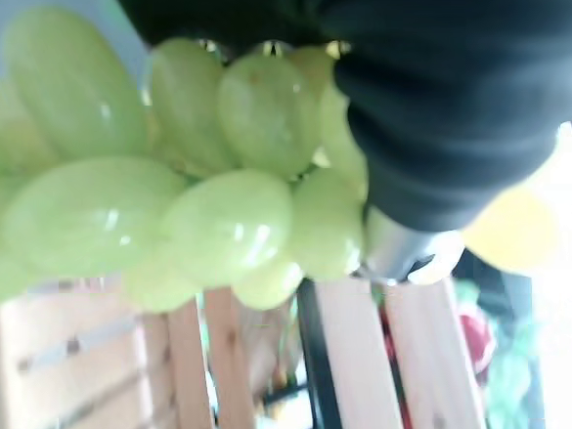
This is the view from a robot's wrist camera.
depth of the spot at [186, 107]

Close to 7.4 centimetres.

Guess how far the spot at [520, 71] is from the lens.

The camera is 4.4 centimetres from the spot at [520, 71].

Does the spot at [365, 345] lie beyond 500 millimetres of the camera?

No.

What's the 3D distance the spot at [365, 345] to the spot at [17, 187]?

That's roughly 25.7 centimetres.

